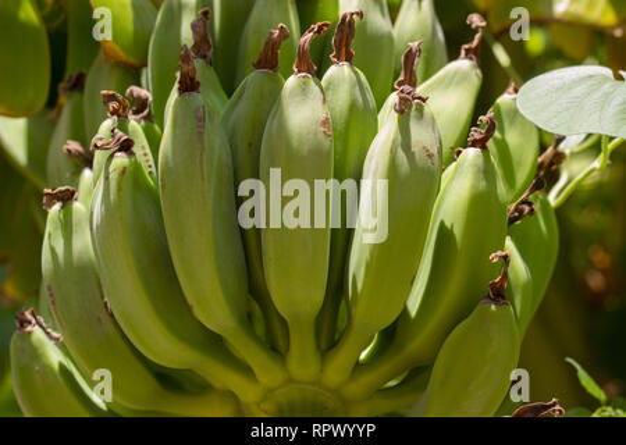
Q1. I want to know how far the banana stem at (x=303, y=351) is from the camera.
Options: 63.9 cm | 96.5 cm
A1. 63.9 cm

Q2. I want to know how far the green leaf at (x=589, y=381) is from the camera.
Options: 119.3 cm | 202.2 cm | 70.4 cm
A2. 70.4 cm

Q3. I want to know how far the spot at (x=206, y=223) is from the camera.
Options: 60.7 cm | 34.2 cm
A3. 60.7 cm

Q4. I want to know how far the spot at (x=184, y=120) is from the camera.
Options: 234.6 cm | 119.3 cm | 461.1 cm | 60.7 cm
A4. 60.7 cm

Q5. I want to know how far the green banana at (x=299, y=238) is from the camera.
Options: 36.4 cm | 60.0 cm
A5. 60.0 cm

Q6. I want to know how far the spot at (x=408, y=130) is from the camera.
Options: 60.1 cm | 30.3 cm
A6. 60.1 cm

